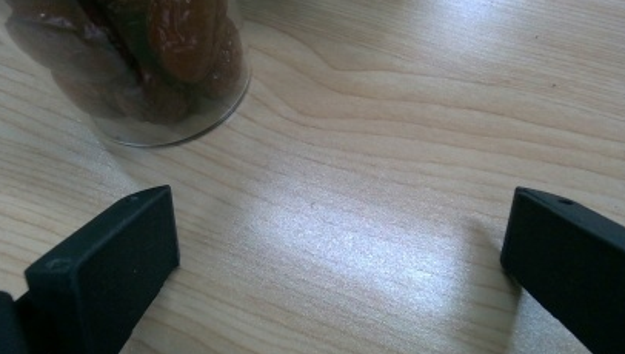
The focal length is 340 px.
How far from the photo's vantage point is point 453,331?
3.57 inches

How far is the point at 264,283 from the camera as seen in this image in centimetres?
9.7

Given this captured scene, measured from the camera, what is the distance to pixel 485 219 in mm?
105

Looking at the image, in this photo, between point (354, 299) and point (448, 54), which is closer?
point (354, 299)

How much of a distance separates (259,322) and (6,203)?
93 mm

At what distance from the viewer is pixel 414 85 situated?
0.432ft

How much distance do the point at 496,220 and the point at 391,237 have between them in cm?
3.3

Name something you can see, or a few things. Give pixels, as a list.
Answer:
- brown-filled jar [151,63]

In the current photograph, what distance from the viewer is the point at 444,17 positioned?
0.150 metres

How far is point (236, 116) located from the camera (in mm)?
125

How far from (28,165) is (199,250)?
71 mm

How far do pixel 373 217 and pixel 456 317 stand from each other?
3.6 cm

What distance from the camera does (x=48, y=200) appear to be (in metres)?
0.109

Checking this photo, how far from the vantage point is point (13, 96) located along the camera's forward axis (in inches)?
5.10

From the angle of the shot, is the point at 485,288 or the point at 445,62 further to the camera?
the point at 445,62

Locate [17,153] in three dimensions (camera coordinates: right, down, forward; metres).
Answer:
(-0.105, -0.009, 0.117)

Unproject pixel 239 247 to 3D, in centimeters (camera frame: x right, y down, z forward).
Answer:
(-2.2, 2.1, 10.2)
